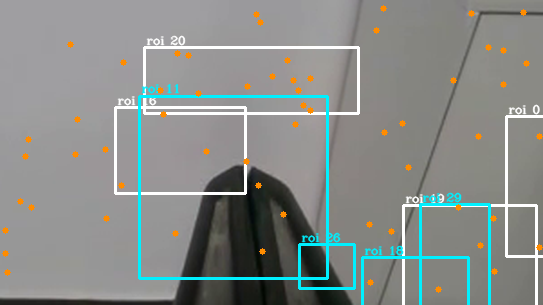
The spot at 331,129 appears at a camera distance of 78.5 centimetres.
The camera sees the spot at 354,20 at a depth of 69.7 centimetres.
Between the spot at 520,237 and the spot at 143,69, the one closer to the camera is the spot at 520,237.
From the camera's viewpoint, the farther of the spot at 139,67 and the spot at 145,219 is the spot at 145,219.
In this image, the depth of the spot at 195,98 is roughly 73.4 centimetres.
